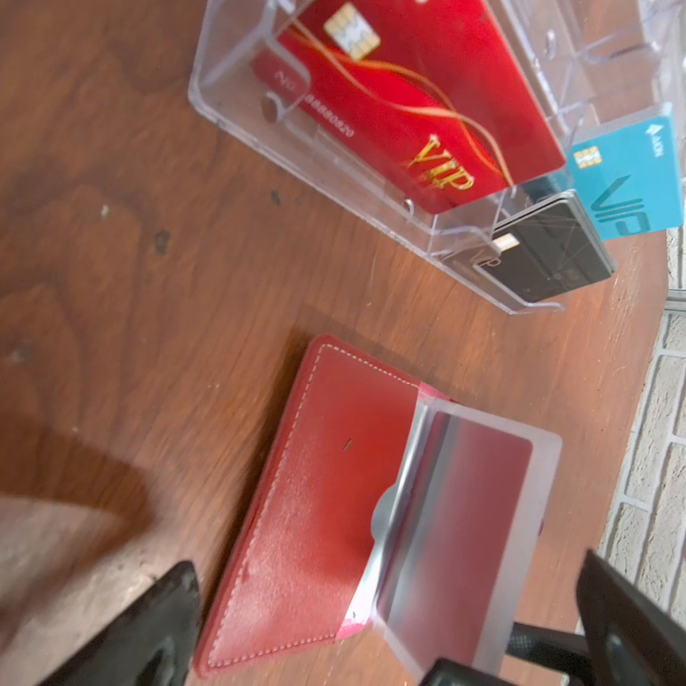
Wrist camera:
Input: Is it a move to the right to line the TCP up with the black card at (551,249)? Write 1 for yes and 0 for no.
Output: 1
Input: Nearer to the end effector: the red VIP card at (415,107) or the teal VIP card at (629,178)? Answer in a sentence.
Output: The red VIP card is closer.
Input: For the gripper to line up with the black card at (551,249), what vertical move in the tool frame is needed? Answer in a sentence.
Output: Go 2.0 inches up.
Input: Is the gripper going to be short of the black card at (551,249) even after moving 2 inches in the direction it points? Write 1 for yes and 0 for no.
Output: 1
